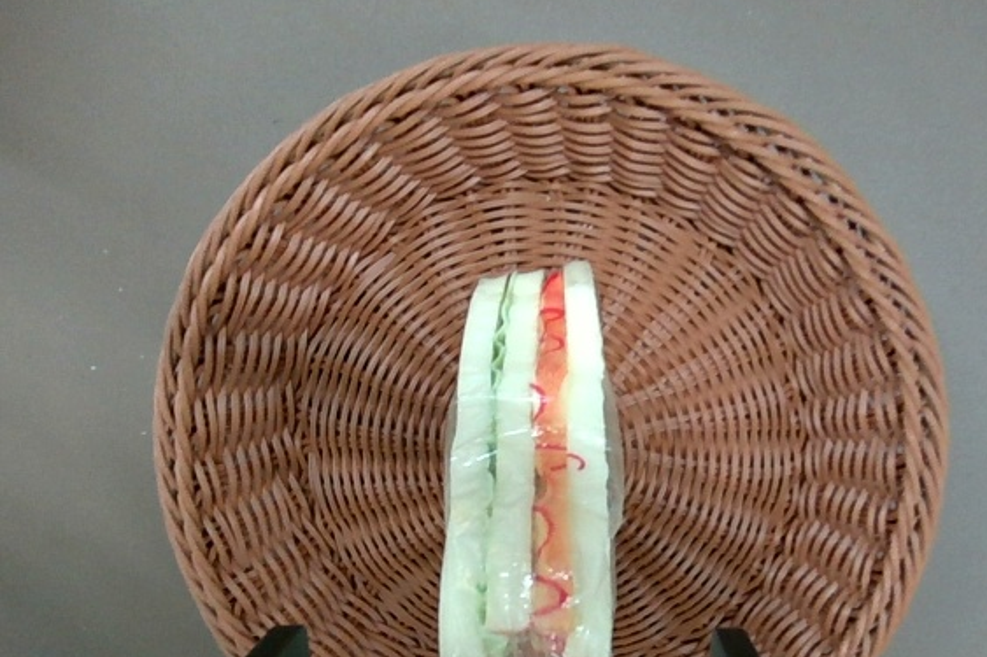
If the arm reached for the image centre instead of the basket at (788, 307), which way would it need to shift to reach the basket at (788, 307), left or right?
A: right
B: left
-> A
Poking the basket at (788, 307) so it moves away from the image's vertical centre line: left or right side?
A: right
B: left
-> B
